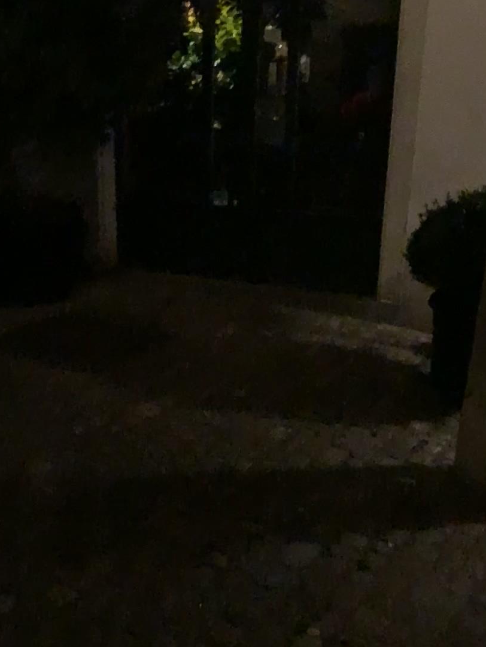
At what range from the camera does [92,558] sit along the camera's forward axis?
2.85m

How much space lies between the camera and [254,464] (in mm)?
3611

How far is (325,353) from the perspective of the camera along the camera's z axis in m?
4.99

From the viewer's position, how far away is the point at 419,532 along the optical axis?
3.19 meters

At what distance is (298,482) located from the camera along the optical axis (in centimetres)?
348

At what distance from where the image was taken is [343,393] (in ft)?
14.5

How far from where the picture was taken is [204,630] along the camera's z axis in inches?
99.1

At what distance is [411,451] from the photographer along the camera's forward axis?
3.82m

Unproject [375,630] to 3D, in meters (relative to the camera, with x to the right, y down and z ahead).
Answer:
(0.37, 0.85, 2.57)

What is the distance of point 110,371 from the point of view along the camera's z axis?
453 centimetres
